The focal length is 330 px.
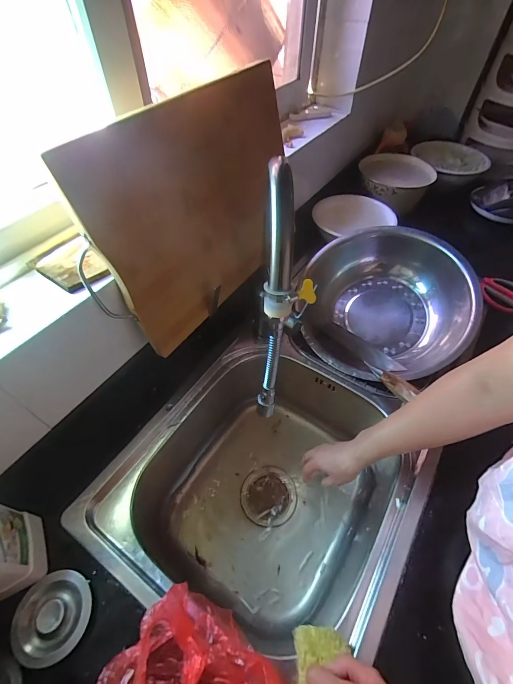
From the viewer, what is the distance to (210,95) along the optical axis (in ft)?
1.388

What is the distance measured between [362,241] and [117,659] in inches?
38.81

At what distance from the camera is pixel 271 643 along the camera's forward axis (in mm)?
485

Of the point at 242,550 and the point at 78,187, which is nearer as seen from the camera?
the point at 78,187

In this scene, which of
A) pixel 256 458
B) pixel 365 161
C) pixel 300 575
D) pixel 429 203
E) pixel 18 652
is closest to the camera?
pixel 18 652

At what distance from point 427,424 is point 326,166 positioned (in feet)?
3.451

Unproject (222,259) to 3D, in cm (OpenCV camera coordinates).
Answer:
(-5.5, -13.6, 53.7)

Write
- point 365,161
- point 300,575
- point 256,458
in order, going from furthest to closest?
point 365,161 → point 256,458 → point 300,575

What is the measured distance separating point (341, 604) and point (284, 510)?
162mm

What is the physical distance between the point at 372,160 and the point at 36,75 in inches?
40.77

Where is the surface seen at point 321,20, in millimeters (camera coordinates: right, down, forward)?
(134, -665, 677)

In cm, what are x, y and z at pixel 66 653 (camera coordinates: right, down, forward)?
(-20.8, 34.0, 35.8)

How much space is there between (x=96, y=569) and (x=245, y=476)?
307mm

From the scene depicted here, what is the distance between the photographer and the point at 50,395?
426 mm

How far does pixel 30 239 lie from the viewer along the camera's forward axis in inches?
16.92

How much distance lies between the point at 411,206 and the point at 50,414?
1094mm

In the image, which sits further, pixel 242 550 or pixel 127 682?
pixel 242 550

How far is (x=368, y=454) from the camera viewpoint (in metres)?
0.479

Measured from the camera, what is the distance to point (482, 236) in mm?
1114

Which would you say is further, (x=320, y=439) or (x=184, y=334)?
(x=320, y=439)

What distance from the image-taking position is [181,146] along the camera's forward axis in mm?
424

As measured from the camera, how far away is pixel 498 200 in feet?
3.338

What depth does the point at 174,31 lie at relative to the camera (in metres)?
0.634
